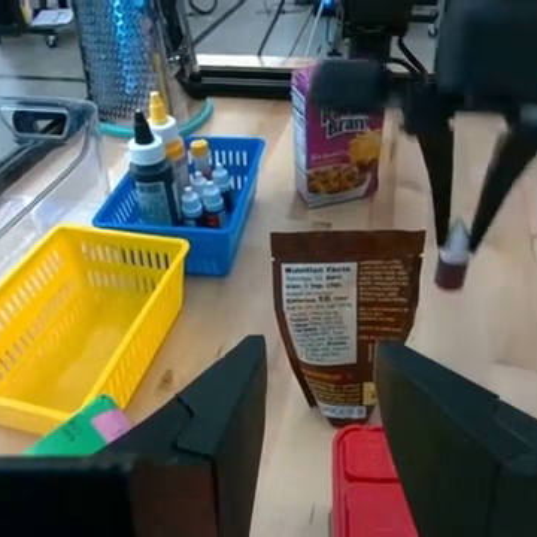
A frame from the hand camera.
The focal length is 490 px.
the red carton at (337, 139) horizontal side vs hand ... Right.
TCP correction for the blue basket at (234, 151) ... 0.05 meters to the left / 0.01 meters up.
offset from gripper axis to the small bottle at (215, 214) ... 0.07 meters to the left / 0.04 meters down.
